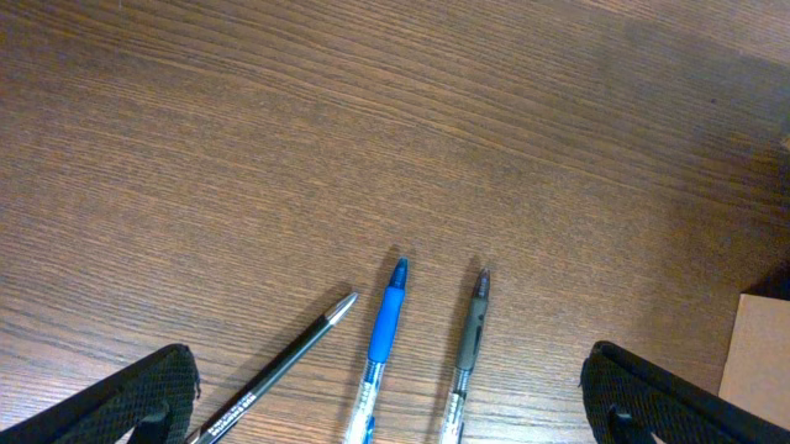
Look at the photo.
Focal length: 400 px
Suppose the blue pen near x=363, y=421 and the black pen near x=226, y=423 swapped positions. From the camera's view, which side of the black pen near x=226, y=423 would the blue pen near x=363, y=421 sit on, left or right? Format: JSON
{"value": "left"}

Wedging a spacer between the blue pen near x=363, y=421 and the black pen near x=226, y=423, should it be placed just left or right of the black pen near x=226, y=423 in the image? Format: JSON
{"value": "right"}

